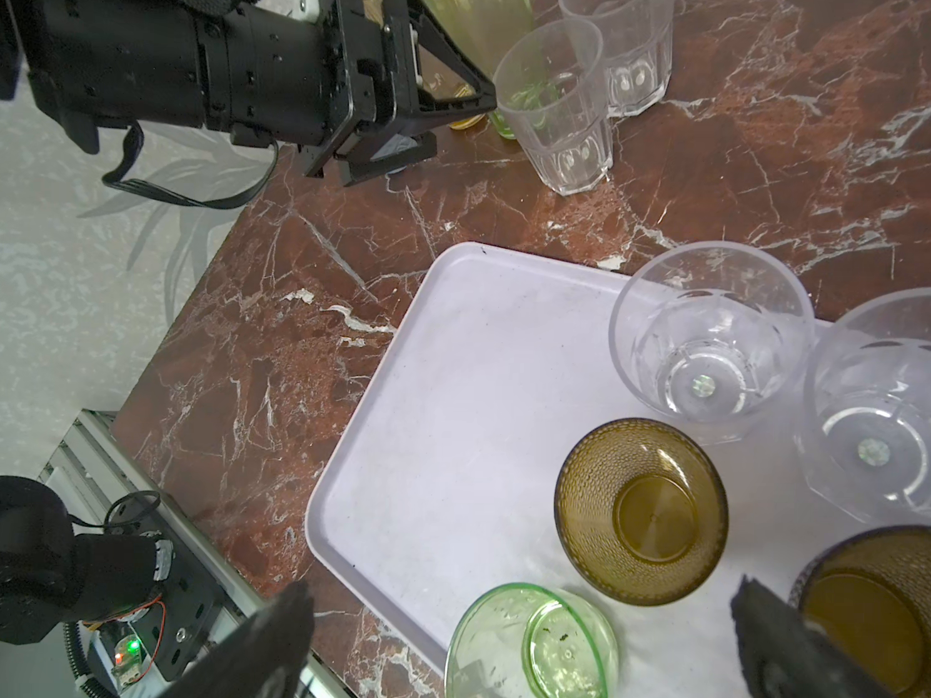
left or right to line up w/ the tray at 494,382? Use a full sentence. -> Compared with the jaws, the tray at 494,382 is off to the left.
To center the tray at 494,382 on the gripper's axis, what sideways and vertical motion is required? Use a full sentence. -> It's 1.5 cm to the left and 7.4 cm down in the gripper's frame.
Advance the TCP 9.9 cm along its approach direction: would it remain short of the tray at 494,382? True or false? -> true
